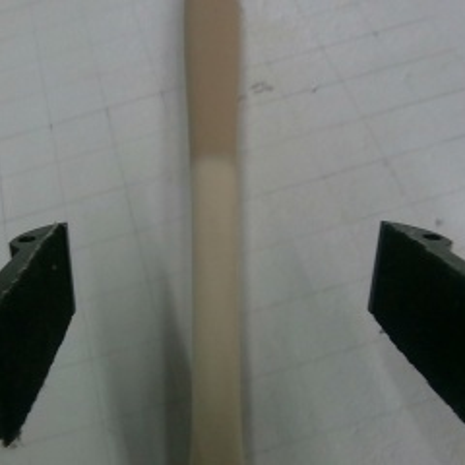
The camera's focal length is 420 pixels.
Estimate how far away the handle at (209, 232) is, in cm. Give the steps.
True size ≈ 1.7 cm
Edge pixels: (192, 232), (240, 232)
Apparent size = 240 − 192 = 48 px
Distance from the camera = focal length × true size / apparent size = 420 × 1.7 / 48 = 14.9 cm
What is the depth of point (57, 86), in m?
0.184
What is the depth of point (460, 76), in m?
0.164
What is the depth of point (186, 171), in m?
0.160
